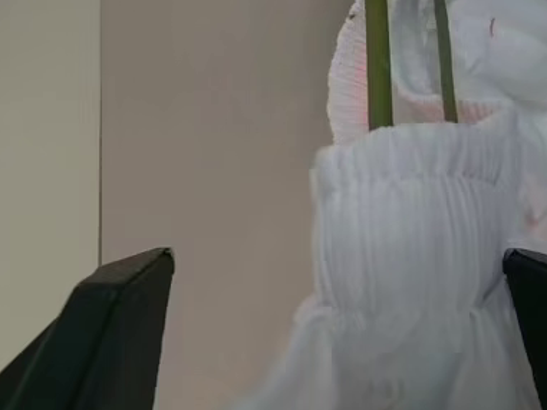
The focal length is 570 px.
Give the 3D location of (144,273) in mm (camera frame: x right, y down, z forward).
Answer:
(-20, 11, 88)

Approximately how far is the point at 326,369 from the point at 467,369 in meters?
0.023

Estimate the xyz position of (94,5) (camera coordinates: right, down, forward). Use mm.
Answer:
(-149, -166, 481)

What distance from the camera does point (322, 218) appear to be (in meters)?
0.102

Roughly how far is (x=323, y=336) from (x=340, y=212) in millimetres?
22

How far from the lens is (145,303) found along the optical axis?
3.45 inches

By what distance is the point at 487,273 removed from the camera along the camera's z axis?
97 mm

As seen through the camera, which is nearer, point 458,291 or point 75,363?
point 75,363

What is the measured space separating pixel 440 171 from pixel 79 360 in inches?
2.68

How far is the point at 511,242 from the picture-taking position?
4.13 inches

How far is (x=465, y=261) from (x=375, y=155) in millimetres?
24

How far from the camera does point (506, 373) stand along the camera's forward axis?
0.297ft

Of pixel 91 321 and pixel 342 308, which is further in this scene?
pixel 342 308

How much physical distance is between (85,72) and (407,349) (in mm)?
405

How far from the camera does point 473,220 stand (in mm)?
99

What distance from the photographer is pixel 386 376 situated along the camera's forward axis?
88 millimetres

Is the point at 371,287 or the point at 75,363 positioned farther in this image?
the point at 371,287

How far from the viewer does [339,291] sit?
96 millimetres

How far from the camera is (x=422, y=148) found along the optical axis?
10.0 cm

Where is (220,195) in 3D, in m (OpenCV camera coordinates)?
(-0.030, -0.005, 0.319)

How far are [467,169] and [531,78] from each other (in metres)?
0.187
